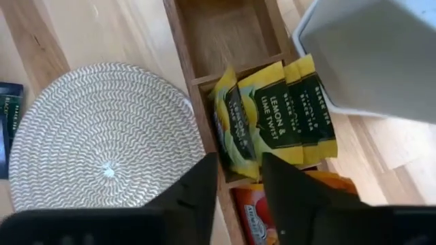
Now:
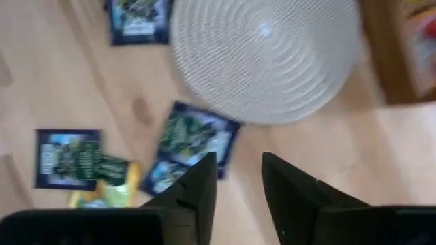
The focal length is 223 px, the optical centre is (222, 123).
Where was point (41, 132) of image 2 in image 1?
out of view
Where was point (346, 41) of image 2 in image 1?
hidden
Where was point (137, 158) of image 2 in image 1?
out of view
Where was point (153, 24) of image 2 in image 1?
out of view
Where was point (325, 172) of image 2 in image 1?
out of view
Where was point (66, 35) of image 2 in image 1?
out of view
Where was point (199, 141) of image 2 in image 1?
out of view
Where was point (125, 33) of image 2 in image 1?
out of view
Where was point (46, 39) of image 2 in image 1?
out of view
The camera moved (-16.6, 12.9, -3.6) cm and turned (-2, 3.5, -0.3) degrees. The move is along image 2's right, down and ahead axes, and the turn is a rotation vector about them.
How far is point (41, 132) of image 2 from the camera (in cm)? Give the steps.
Same point in image 1: out of view, so can't triangulate
Depth by eye ≈ 24.3 cm
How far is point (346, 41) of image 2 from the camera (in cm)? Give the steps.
Same point in image 1: hidden, so can't triangulate
Depth by eye ≈ 23.0 cm
